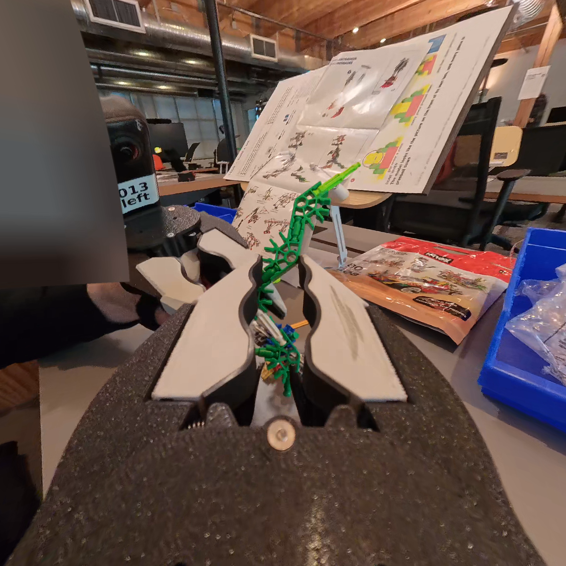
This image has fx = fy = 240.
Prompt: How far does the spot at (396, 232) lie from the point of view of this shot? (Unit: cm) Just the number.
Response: 156.7

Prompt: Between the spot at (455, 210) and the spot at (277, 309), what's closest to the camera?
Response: spot at (277, 309)

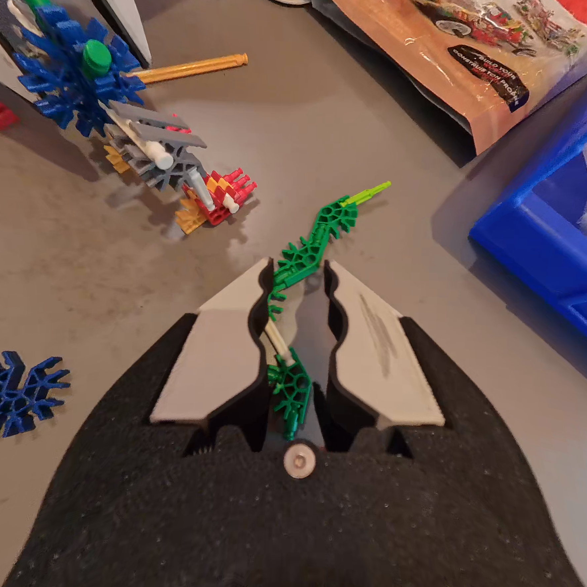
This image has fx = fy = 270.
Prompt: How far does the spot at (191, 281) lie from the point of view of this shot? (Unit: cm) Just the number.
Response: 15.3

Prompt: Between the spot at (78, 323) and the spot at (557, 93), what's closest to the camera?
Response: spot at (78, 323)

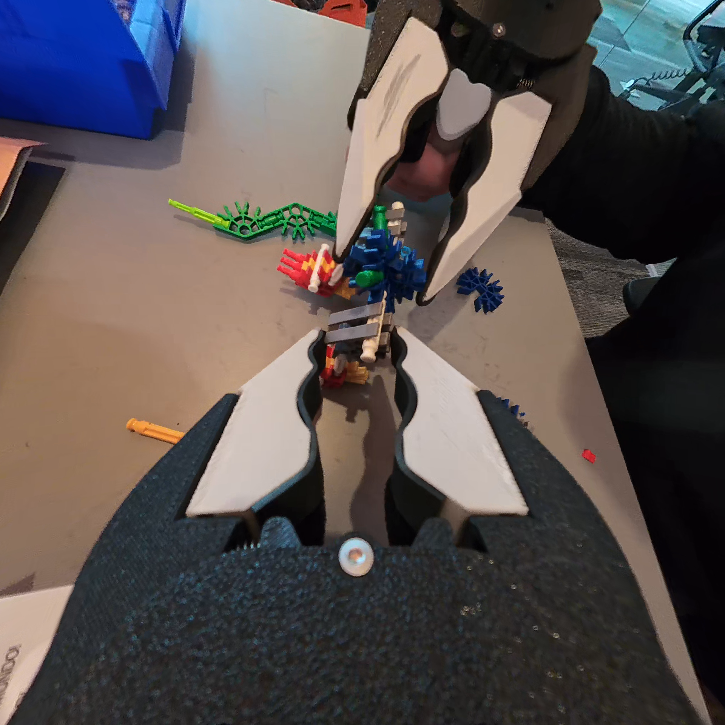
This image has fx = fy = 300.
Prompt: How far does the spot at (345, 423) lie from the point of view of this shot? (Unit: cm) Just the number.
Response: 18.2

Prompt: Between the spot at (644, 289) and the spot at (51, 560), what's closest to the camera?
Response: spot at (51, 560)

